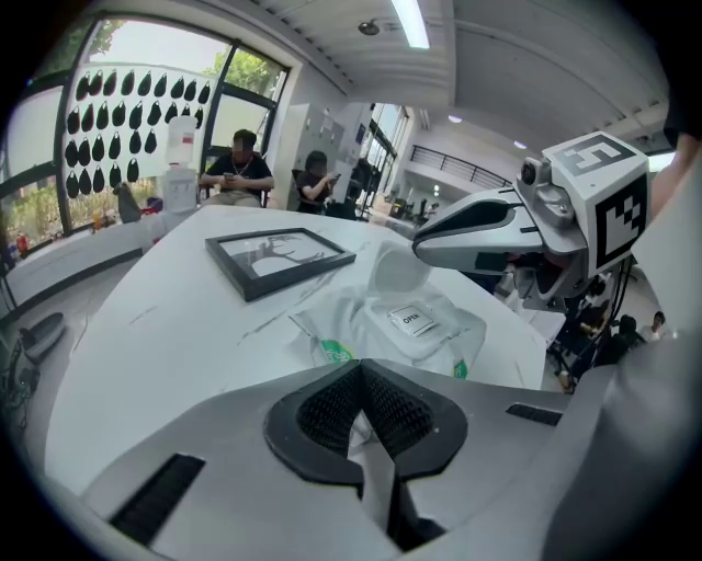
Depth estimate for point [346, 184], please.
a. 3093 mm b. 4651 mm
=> a.
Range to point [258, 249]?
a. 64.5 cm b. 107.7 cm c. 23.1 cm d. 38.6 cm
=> c.
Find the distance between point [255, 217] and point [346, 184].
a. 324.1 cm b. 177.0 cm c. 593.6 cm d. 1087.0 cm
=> a.
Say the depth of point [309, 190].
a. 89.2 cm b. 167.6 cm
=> b.
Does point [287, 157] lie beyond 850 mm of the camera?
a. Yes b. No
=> a.
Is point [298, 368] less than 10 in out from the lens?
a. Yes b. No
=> a.
